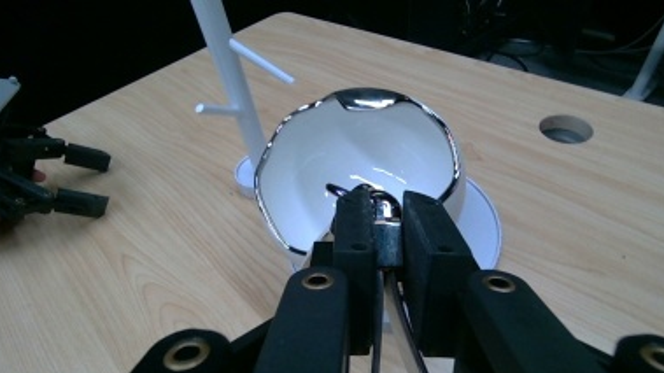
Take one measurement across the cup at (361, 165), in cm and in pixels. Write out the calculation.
Actual size ≈ 12.6 cm
Edges: (256, 198), (452, 138)
Size in pixels = √((452 - 256)² + (198 - 138)²) = 205 px
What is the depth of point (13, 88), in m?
0.321
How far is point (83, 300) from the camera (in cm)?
30.6
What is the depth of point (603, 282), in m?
0.265
